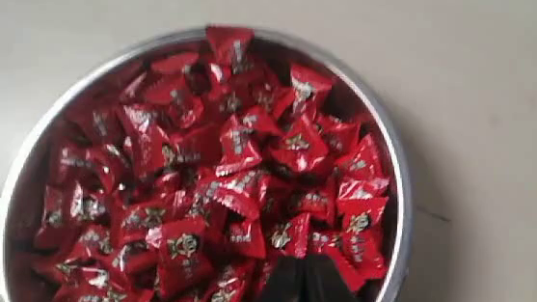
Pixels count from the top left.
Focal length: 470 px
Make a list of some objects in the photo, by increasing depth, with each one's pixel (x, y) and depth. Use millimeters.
1. red wrapped candy: [183, 263], 249 mm
2. red wrapped candy: [359, 215], 255 mm
3. red wrapped candy: [132, 223], 256 mm
4. red wrapped candy: [290, 237], 261 mm
5. red wrapped candy: [246, 238], 264 mm
6. red wrapped candy: [240, 152], 269 mm
7. red wrapped candy: [319, 202], 270 mm
8. red wrapped candy: [349, 188], 270 mm
9. red wrapped candy: [363, 162], 274 mm
10. red wrapped candy: [302, 149], 276 mm
11. red wrapped candy: [341, 137], 287 mm
12. red wrapped candy: [228, 45], 290 mm
13. red wrapped candy: [310, 88], 294 mm
14. red wrapped candy: [257, 120], 298 mm

